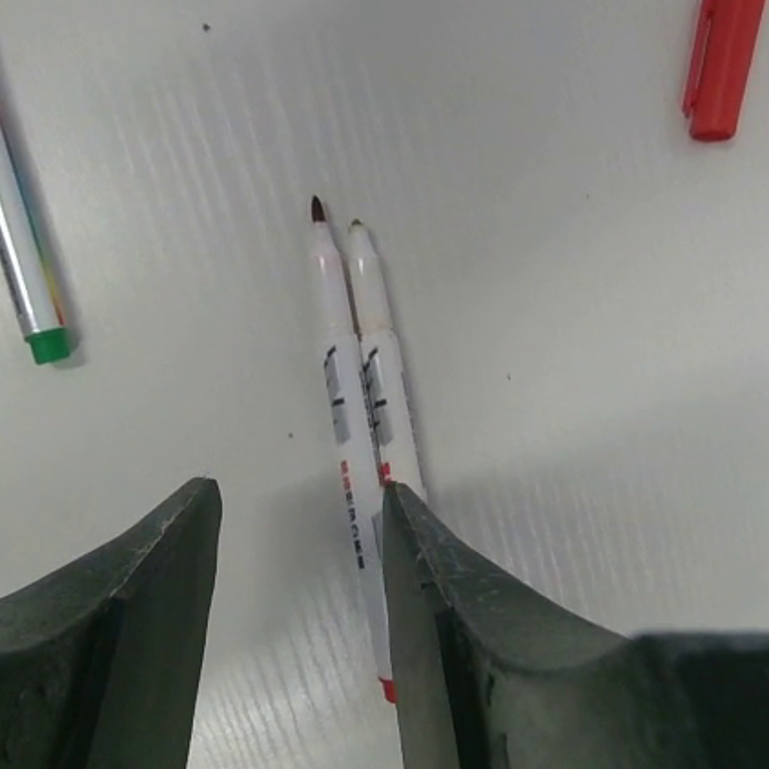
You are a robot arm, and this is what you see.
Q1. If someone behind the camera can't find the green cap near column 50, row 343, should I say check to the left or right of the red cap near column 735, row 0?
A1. Left.

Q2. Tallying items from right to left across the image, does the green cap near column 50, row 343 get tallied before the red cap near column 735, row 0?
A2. No.

